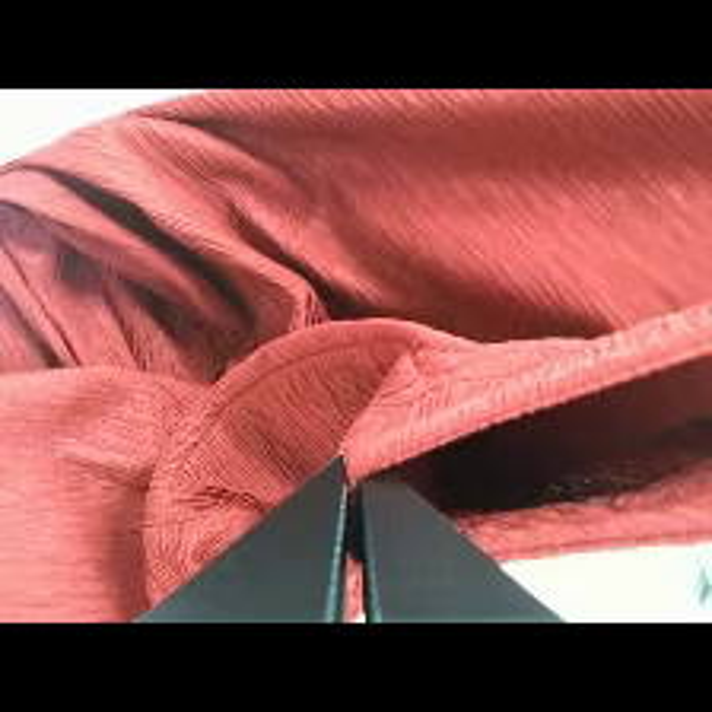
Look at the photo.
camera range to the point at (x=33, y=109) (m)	0.279
